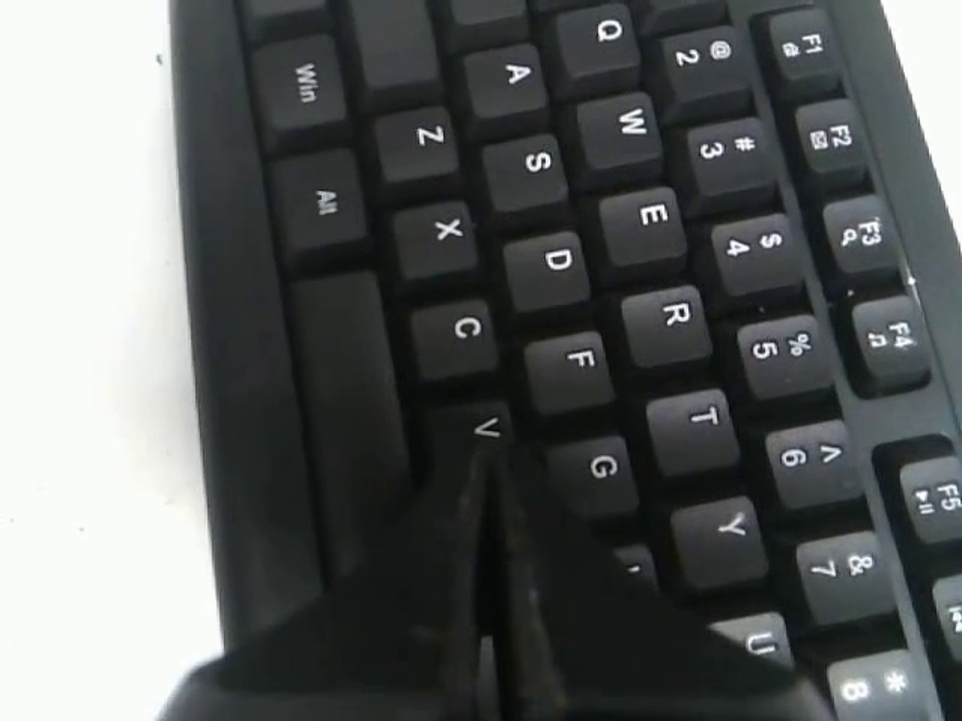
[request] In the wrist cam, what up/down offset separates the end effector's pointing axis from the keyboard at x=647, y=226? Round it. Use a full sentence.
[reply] To bring the jaws onto the keyboard at x=647, y=226 vertically in the wrist view, the gripper should travel 4 cm up.
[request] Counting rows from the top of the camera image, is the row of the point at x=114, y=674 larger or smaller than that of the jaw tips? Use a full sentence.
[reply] The row number is larger for the point at x=114, y=674.
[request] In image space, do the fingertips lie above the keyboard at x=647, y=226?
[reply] No.
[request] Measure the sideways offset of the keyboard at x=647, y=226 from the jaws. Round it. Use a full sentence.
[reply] The sideways correction needed to align the end effector with the keyboard at x=647, y=226 is 3 cm right.
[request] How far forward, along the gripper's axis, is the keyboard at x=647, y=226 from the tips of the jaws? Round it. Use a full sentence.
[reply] To be level with the keyboard at x=647, y=226, the gripper must still advance 3 cm.
